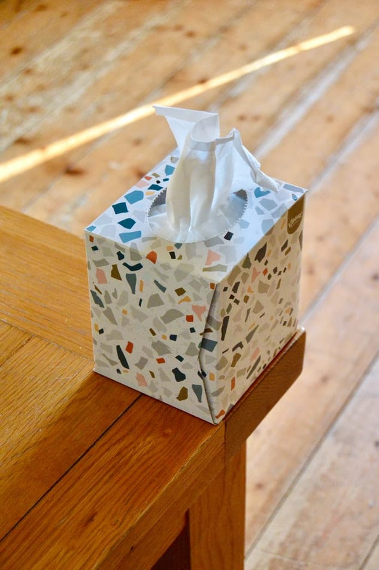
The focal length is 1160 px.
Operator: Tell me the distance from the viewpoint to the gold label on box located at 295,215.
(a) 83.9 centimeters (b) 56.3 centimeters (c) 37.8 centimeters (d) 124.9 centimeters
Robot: a
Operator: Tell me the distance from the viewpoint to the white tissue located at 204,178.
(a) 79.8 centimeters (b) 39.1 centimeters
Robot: a
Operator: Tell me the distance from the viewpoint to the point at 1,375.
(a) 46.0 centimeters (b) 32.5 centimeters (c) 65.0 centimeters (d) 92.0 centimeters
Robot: d
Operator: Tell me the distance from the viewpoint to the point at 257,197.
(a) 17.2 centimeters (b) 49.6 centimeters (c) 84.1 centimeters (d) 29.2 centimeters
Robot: c
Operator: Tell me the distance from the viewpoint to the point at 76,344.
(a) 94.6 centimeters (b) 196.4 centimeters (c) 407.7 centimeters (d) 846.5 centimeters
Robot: a
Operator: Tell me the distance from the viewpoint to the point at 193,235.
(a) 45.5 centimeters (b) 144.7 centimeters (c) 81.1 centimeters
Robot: c
